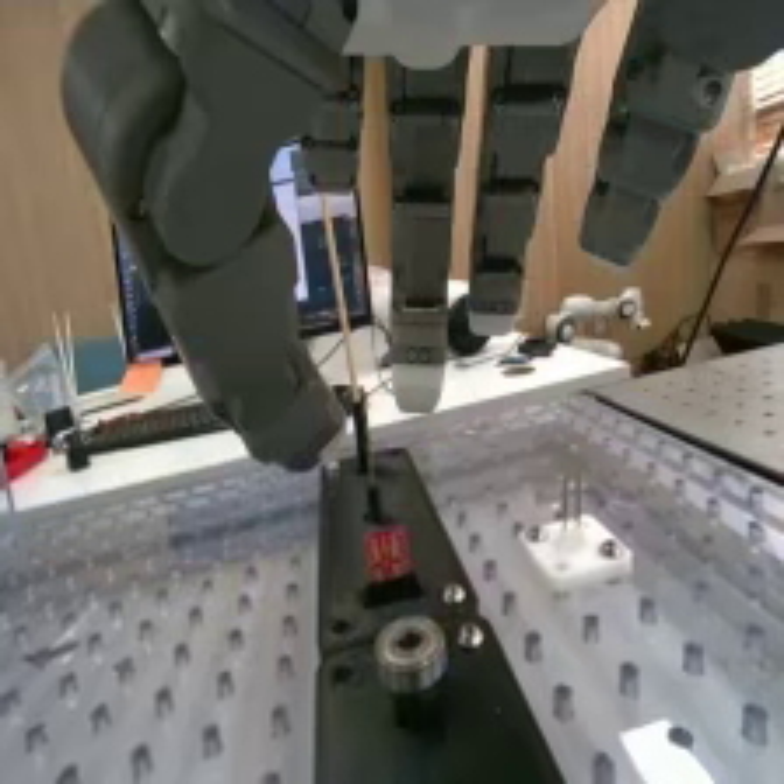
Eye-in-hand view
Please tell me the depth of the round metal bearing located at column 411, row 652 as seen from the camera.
6.1 inches.
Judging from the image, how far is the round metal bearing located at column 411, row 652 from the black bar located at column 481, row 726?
1.1 inches.
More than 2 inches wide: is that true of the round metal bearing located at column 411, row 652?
No.
